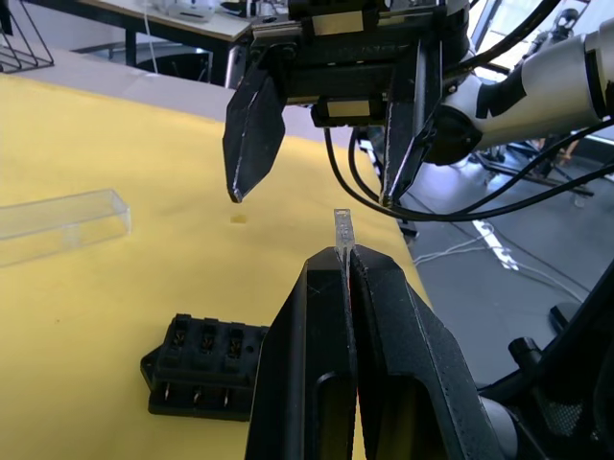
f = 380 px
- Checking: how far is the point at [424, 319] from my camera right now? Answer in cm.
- about 6.7 centimeters
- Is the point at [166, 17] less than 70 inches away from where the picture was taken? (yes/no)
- yes
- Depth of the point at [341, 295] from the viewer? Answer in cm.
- about 7.0 centimeters
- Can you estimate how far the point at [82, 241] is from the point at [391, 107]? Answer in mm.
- about 248 millimeters
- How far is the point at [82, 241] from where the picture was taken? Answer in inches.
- about 10.8 inches
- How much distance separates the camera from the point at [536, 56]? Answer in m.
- about 0.275 meters
